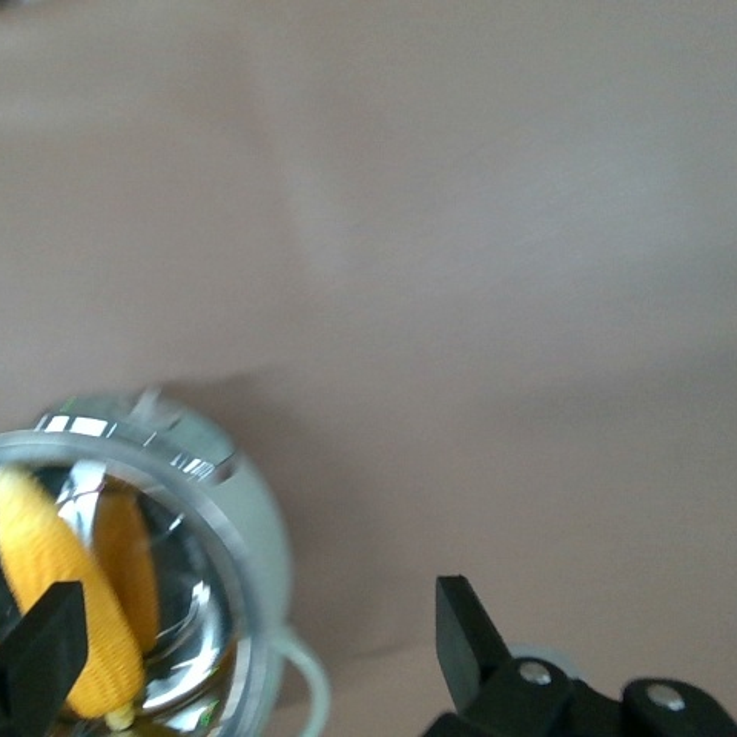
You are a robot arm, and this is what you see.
| fingertip advance needed to reach the corn at (120, 541) | 18.3 cm |
| left/right shift for the corn at (120, 541) | left: 9.6 cm |
